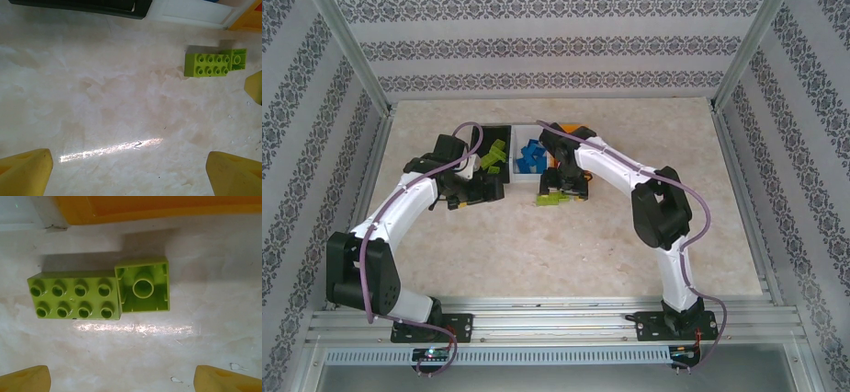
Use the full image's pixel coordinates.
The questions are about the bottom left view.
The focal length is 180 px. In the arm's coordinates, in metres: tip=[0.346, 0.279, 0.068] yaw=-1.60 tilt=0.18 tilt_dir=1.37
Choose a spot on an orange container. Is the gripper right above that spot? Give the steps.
Orange container: at (157, 205)
Spot straight below the gripper: (134, 319)
Error right in the image ≈ 0.013 m
Error up in the image ≈ 0.078 m
Image right, in the arm's axes = (cos(yaw), sin(yaw)) = (cos(-1.60), sin(-1.60)) = (-0.029, -1.000)
Image up, in the arm's axes = (-sin(yaw), cos(yaw)) = (1.000, -0.029)
Move = error right × image right + error up × image up = 0.013 × (-0.029, -1.000) + 0.078 × (1.000, -0.029) = (0.078, -0.015) m
New position = tip + move = (0.346, 0.279) + (0.078, -0.015) = (0.424, 0.264) m
Length of the move = √(0.078² + (-0.015)²) = 0.079 m
Lined up (within 0.02 m)? 0.079 ≥ 0.02, so no
